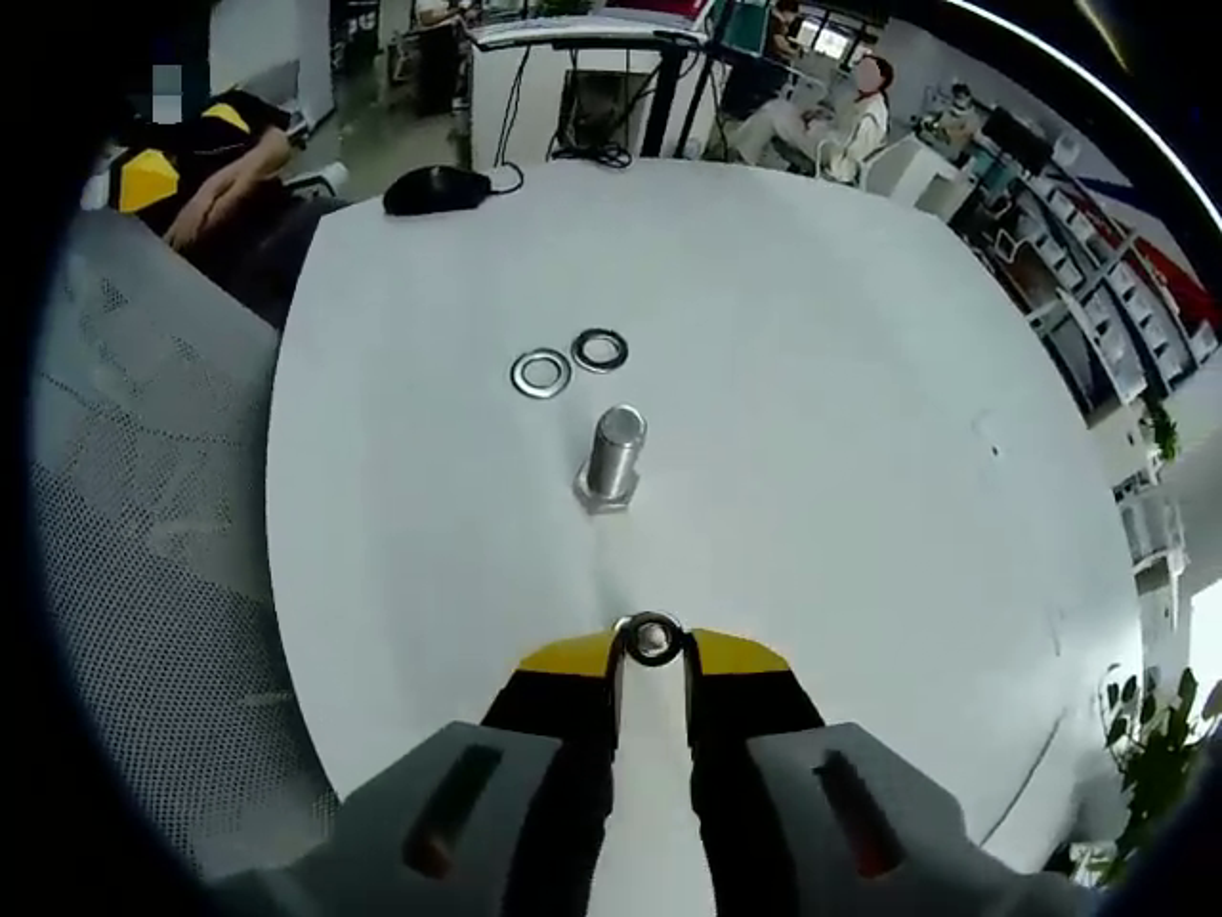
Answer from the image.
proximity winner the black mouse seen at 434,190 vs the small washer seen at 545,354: small washer
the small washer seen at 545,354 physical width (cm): 4
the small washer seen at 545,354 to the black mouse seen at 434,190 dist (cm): 22
